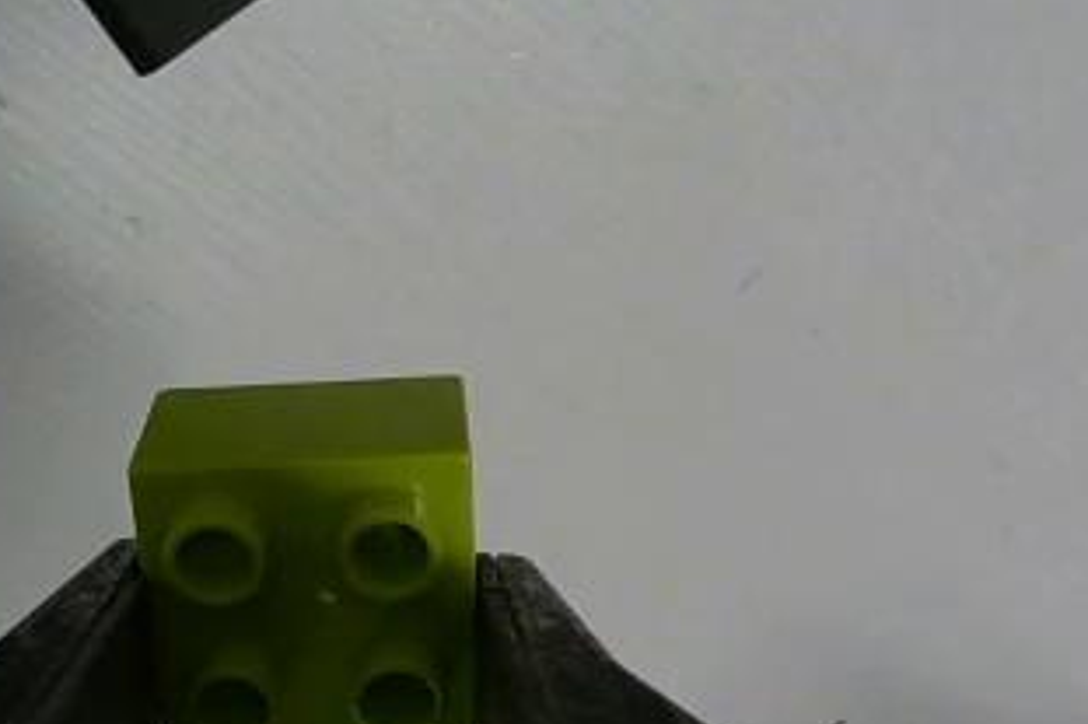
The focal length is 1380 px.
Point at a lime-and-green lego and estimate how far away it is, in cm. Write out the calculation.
Position in the image: (302, 508)
Edges: (145, 570), (473, 555)
Span in pixels = √((473 - 145)² + (570 - 555)²) = 328 px
True span ≈ 3.1 cm
Depth = focal length · true span / span in pixels = 1380 · 3.1 / 328 = 13.0 cm
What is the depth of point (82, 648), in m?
0.111
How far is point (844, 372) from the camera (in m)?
0.342
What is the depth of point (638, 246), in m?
0.310
